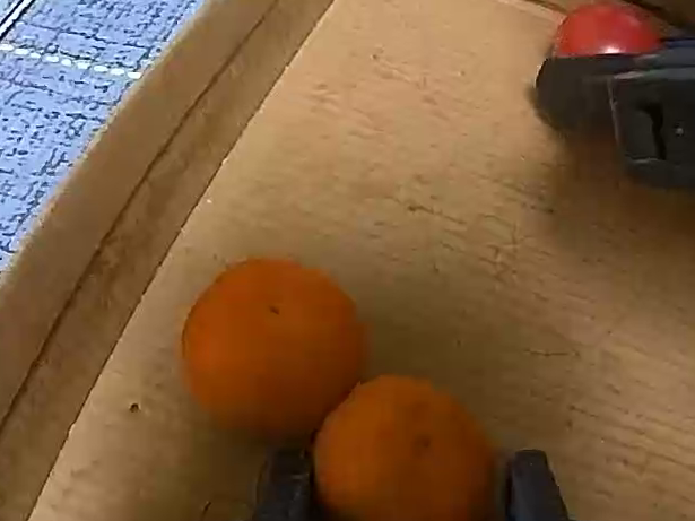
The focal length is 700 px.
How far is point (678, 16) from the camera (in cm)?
19.9
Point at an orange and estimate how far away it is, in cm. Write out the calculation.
Location: (274, 340)
Endpoints: (209, 414), (333, 281)
Size in pixels = √((333 − 209)² + (414 − 281)²) = 182 px
Actual size ≈ 3.3 cm
Distance from the camera = focal length × actual size / size in pixels = 700 × 3.3 / 182 = 12.7 cm
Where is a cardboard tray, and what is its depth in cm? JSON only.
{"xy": [342, 116], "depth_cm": 17.6}
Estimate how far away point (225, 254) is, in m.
0.152
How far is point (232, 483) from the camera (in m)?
0.128
